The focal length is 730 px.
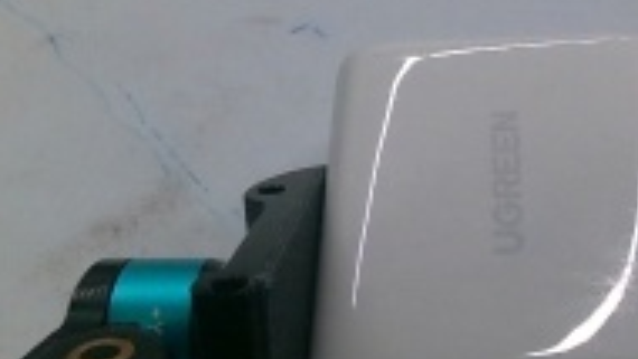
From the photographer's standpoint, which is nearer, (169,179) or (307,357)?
(307,357)

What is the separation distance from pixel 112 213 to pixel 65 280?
0.013 metres

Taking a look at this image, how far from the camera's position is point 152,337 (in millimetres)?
70

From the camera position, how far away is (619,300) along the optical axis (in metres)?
0.075

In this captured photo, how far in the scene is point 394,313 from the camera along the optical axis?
79 millimetres

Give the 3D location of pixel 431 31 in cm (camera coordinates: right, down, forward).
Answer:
(2.1, -2.7, 13.5)

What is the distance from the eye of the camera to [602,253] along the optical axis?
0.078m

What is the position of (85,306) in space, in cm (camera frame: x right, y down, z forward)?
(-2.4, 1.4, 8.1)

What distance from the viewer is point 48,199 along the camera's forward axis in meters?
0.130

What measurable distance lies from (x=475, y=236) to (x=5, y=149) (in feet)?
0.307

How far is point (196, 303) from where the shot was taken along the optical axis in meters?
0.070

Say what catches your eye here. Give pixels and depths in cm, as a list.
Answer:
- white UGREEN charger (508, 236): 8.1 cm

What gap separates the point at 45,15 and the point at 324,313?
0.106m

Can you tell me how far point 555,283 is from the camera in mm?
77

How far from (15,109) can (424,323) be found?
0.323 feet

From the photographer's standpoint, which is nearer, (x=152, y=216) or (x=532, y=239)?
(x=532, y=239)

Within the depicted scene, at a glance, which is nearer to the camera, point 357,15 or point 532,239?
point 532,239

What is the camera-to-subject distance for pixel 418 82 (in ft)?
0.313
